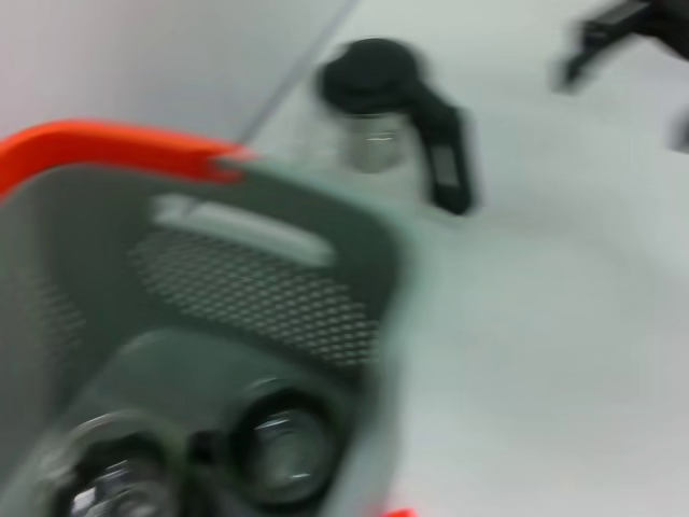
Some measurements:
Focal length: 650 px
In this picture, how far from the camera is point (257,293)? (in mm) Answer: about 417 millimetres
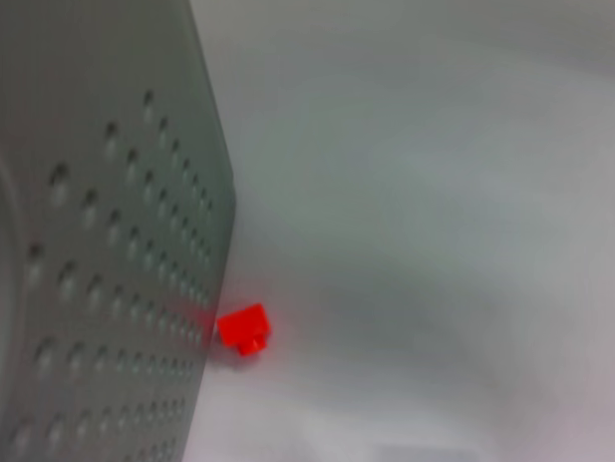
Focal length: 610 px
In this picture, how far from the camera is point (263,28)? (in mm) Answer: about 240 millimetres
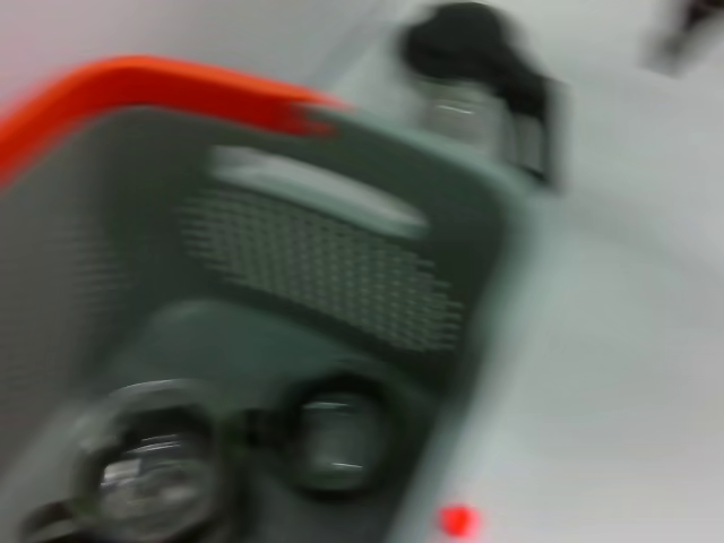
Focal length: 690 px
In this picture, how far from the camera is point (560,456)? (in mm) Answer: about 407 millimetres
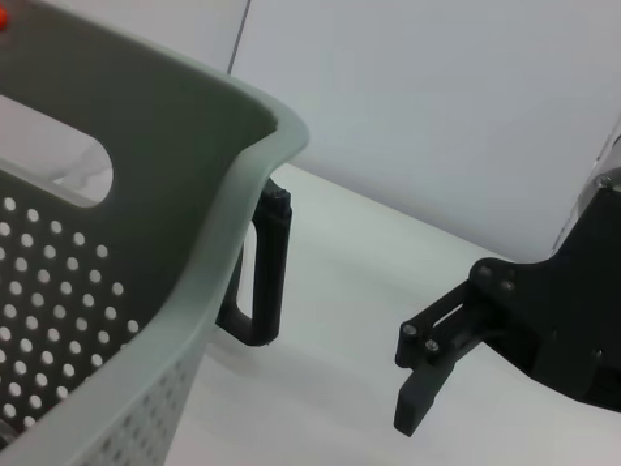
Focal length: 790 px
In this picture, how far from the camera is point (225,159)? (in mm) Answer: about 255 millimetres
